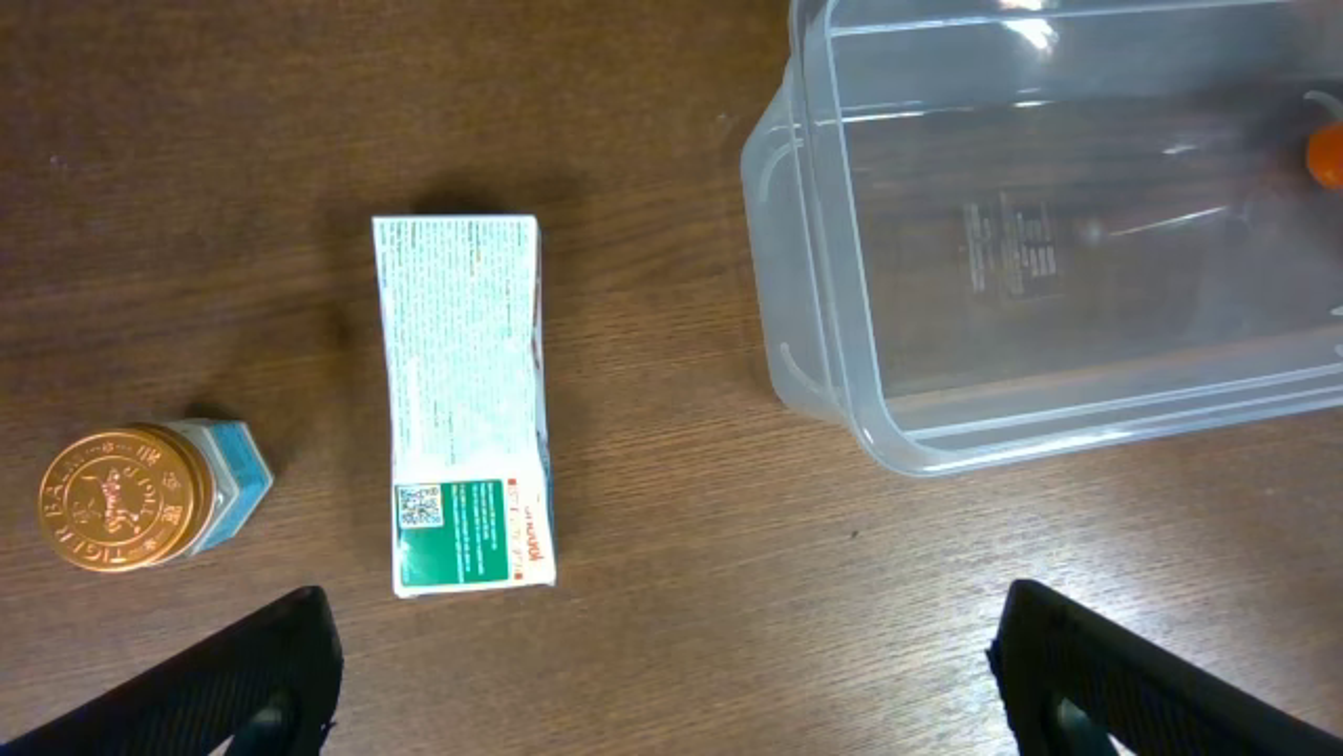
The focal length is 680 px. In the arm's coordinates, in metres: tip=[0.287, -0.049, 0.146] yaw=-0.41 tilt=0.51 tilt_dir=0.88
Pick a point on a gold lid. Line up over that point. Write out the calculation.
Gold lid: pixel (118, 500)
Spot straight below the gripper: (606, 485)
Gap right in the picture: about -0.132 m
Gap up in the picture: about 0.004 m
Picture right, in the arm's axes = (cos(yaw), sin(yaw)) = (cos(-0.41), sin(-0.41)) = (0.917, -0.399)
Picture up, in the arm's axes = (-sin(yaw), cos(yaw)) = (0.399, 0.917)
Move = gap right * picture right + gap up * picture up = -0.132 * (0.917, -0.399) + 0.004 * (0.399, 0.917) = (-0.119, 0.056) m
New position = tip + move = (0.287, -0.049) + (-0.119, 0.056) = (0.168, 0.007) m
Distance to move = sqrt((-0.119)^2 + 0.056^2) = 0.132 m
Already lined up (within 0.02 m)? 0.132 >= 0.02, so no
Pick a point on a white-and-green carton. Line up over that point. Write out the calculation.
White-and-green carton: pixel (458, 263)
Spot straight below the gripper: (606, 485)
Gap right in the picture: about -0.049 m
Gap up in the picture: about 0.073 m
Picture right, in the arm's axes = (cos(yaw), sin(yaw)) = (cos(-0.41), sin(-0.41)) = (0.917, -0.399)
Picture up, in the arm's axes = (-sin(yaw), cos(yaw)) = (0.399, 0.917)
Move = gap right * picture right + gap up * picture up = -0.049 * (0.917, -0.399) + 0.073 * (0.399, 0.917) = (-0.016, 0.086) m
New position = tip + move = (0.287, -0.049) + (-0.016, 0.086) = (0.271, 0.037) m
Distance to move = sqrt((-0.016)^2 + 0.086^2) = 0.087 m
Already lined up (within 0.02 m)? 0.087 >= 0.02, so no
